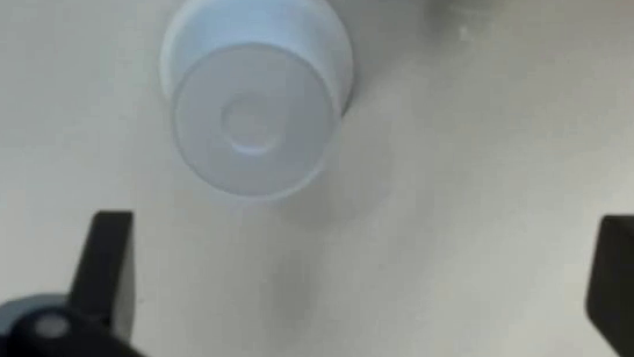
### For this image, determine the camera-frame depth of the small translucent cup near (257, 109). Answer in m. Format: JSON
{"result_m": 0.182}

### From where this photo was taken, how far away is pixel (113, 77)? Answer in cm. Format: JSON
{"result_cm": 22.5}

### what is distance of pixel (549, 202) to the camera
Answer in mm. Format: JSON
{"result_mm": 241}

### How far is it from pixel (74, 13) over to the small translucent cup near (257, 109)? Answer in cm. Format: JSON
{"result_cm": 6.9}

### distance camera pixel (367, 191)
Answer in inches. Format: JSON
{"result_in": 9.4}

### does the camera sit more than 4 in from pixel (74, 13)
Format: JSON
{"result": true}

